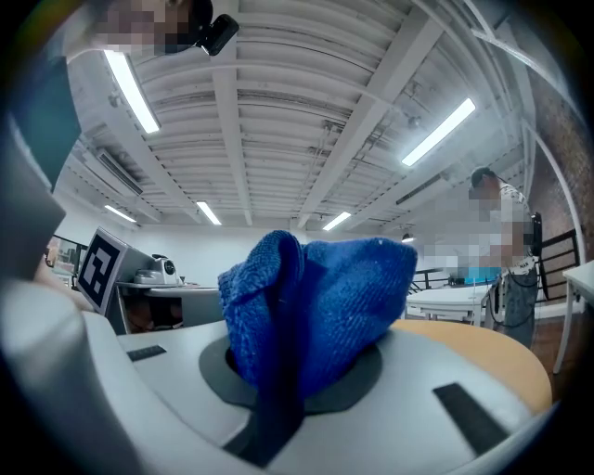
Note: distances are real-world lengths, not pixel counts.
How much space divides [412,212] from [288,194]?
11.742ft

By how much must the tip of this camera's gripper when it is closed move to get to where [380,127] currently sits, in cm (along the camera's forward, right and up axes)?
(136.1, 116.1, 155.6)

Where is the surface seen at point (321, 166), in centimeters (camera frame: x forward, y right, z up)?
(229.4, 44.7, 123.5)

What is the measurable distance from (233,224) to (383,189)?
12.952 feet

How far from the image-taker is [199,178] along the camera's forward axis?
236.5 cm

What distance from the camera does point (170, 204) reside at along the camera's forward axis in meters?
2.984

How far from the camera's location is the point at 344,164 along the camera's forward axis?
183.1cm

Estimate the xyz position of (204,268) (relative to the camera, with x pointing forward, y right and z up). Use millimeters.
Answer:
(3248, -2395, -838)

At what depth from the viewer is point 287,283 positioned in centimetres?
9.0

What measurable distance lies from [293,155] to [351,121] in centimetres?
99.4

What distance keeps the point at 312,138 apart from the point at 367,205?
2.492 meters

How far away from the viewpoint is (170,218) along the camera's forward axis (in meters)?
3.322

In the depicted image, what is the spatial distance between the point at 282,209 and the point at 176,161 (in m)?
2.613

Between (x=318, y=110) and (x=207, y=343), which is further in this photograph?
(x=318, y=110)

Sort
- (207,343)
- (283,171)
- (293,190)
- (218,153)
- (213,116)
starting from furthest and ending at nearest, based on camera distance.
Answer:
1. (293,190)
2. (283,171)
3. (218,153)
4. (213,116)
5. (207,343)

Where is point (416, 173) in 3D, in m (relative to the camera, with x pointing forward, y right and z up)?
(2.044, 2.277, 1.191)

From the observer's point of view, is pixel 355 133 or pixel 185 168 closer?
pixel 355 133

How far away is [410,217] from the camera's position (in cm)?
343.6

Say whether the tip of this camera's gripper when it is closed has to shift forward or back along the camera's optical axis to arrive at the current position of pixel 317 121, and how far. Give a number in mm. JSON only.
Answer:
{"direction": "forward", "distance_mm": 1384}

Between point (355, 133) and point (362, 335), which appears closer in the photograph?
point (362, 335)

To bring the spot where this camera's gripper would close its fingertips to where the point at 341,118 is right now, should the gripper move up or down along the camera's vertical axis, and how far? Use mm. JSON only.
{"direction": "up", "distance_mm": 1572}

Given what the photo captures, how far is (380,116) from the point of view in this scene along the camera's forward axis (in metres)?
1.086

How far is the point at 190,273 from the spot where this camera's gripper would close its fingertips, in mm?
4194

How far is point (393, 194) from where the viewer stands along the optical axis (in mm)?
2659

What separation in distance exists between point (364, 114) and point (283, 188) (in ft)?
6.724

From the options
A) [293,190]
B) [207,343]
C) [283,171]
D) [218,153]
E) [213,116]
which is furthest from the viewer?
[293,190]

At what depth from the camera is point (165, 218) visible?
3.281 meters
